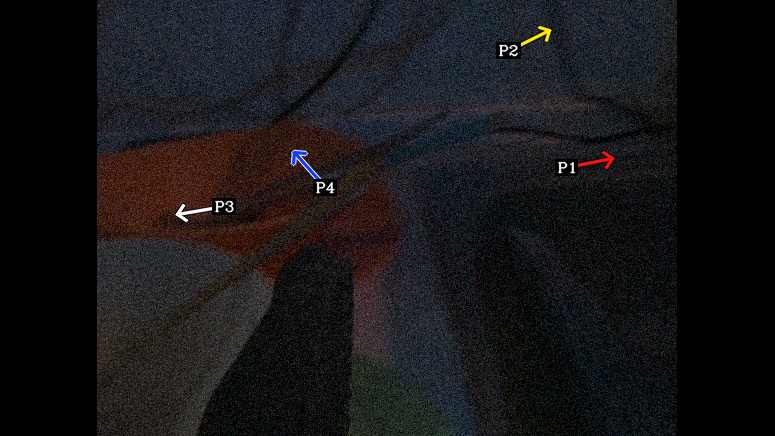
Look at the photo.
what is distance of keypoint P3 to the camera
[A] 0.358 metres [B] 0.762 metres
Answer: A
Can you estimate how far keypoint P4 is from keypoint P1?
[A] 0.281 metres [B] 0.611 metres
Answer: A
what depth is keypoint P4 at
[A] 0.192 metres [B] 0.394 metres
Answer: B
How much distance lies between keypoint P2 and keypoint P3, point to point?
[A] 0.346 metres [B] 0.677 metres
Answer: A
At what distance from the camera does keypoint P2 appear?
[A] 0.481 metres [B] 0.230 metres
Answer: A
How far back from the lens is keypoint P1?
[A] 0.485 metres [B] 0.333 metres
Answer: A
